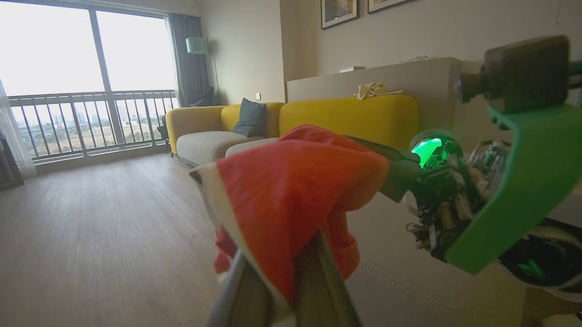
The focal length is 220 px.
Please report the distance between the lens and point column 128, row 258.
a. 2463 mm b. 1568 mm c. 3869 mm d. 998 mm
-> d. 998 mm
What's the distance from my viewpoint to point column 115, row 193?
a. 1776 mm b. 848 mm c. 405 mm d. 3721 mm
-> a. 1776 mm
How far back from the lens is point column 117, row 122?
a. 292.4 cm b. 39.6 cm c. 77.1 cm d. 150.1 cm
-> a. 292.4 cm
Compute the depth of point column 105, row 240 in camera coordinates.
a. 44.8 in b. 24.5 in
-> a. 44.8 in
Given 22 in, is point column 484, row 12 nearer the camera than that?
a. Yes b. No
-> b. No
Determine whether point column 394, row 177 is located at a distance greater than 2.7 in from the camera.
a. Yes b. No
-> a. Yes
